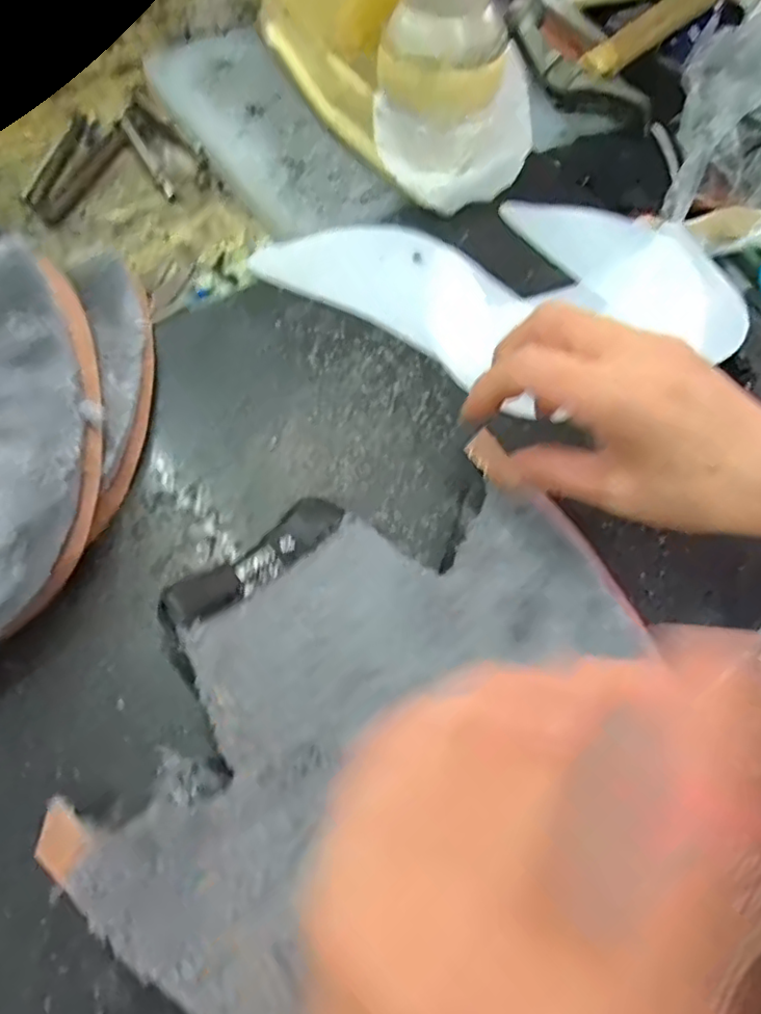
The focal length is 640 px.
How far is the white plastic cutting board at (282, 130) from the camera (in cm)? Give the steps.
Endpoints: (183, 44), (347, 226)
Actual size ≈ 15.9 cm
Size in pixels = √((347 - 183)² + (226 - 44)²) = 245 px
Depth = focal length × actual size / size in pixels = 640 × 15.9 / 245 = 41.5 cm
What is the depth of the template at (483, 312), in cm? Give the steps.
Endpoints: (262, 281), (691, 233)
Actual size ≈ 24.7 cm
Size in pixels = √((691 - 262)² + (281 - 233)²) = 432 px
Depth = focal length × actual size / size in pixels = 640 × 24.7 / 432 = 36.6 cm
